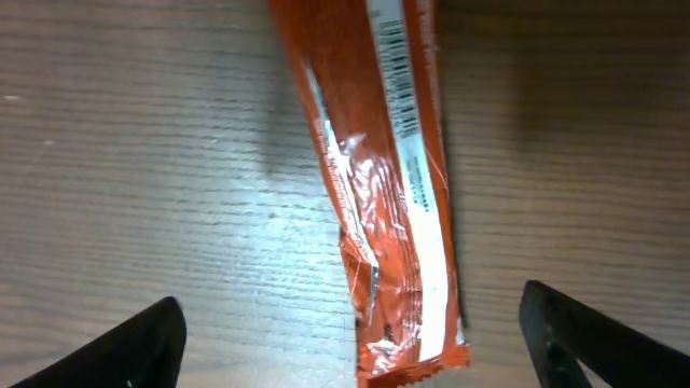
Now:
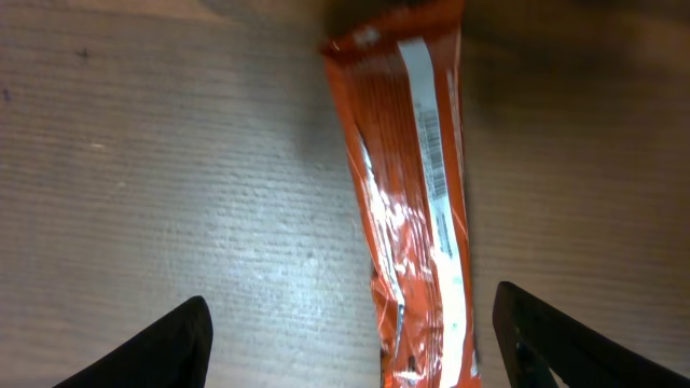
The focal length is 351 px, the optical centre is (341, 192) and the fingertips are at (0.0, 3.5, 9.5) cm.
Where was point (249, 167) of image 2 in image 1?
[190, 115]
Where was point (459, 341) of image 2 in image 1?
[441, 306]
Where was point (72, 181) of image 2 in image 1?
out of view
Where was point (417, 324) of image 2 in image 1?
[393, 289]
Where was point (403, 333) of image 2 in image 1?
[378, 299]
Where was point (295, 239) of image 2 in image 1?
[253, 197]
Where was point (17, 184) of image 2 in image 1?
out of view
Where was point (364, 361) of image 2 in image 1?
[345, 329]
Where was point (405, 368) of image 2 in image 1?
[381, 337]
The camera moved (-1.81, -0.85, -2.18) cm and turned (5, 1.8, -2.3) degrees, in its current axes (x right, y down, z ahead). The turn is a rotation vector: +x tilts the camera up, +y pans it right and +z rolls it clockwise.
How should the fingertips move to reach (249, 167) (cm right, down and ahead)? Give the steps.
Match in image 1: (190, 115)
Lens distortion: small
Corrected for the turn = (190, 115) rotated by (-5, -1.8, 2.3) degrees = (182, 140)
Parallax in x = 182 - 249 = -67 px
Pixels from centre = 182 - 341 = -159 px
Depth = (focal length * move right - pixels from centre * move ahead) / parallax = (351 * (-1.81) - (-159) * (-2.18)) / (-67) = (-635.31 - 346.62) / (-67) = -981.93 / (-67) = 14.7 cm
Right of the camera = (x - centre x) * depth / focal length = (249 - 341) * 14.7 / 351 = -3.9 cm
Down from the camera = (y - centre y) * depth / focal length = (167 - 192) * 14.7 / 351 = -1.0 cm
From the fingertips = (right, down, depth) - fingertips = (-3.9, -1.0, 14.7) - (0.0, 3.5, 9.5) = (-3.9, -4.5, 5.2) cm
Between the fingers? no
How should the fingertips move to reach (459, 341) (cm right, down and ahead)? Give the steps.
Match in image 1: (441, 306)
Lens distortion: small
Corrected for the turn = (441, 306) rotated by (-5, -1.8, 2.3) degrees = (427, 344)
Parallax in x = 427 - 459 = -32 px
Pixels from centre = 427 - 341 = 86 px
Depth = (focal length * move right - pixels from centre * move ahead) / parallax = (351 * (-1.81) - 86 * (-2.18)) / (-32) = (-635.31 - (-187.48)) / (-32) = -447.83 / (-32) = 14.0 cm
Right of the camera = (x - centre x) * depth / focal length = (459 - 341) * 14.0 / 351 = 4.7 cm
Down from the camera = (y - centre y) * depth / focal length = (341 - 192) * 14.0 / 351 = 5.9 cm
From the fingertips = (right, down, depth) - fingertips = (4.7, 5.9, 14.0) - (0.0, 3.5, 9.5) = (4.7, 2.4, 4.5) cm
Between the fingers? no
